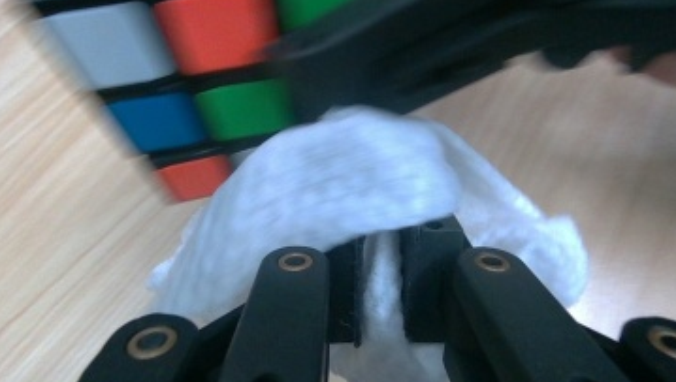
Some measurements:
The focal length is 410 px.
<question>Does the gap between the lens and the spot at pixel (81, 335) exceed 10cm?
1. Yes 2. No</question>
<answer>1. Yes</answer>
<question>How much distance separates the camera from the spot at pixel (477, 213)?
1. 9cm 2. 14cm</question>
<answer>1. 9cm</answer>
<question>Taking depth into account, what's the distance between the spot at pixel (556, 226) and the spot at pixel (113, 142)?
1. 38cm 2. 20cm</question>
<answer>2. 20cm</answer>
<question>Which is closer: the spot at pixel (113, 142), the spot at pixel (556, 226)?
1. the spot at pixel (113, 142) 2. the spot at pixel (556, 226)</question>
<answer>2. the spot at pixel (556, 226)</answer>
<question>am i right that the spot at pixel (428, 300) is further from camera than the spot at pixel (16, 61)
1. No 2. Yes</question>
<answer>1. No</answer>
<question>Need depth of the spot at pixel (473, 175) from the camera.
1. 3cm 2. 5cm 3. 1cm 4. 10cm</question>
<answer>4. 10cm</answer>
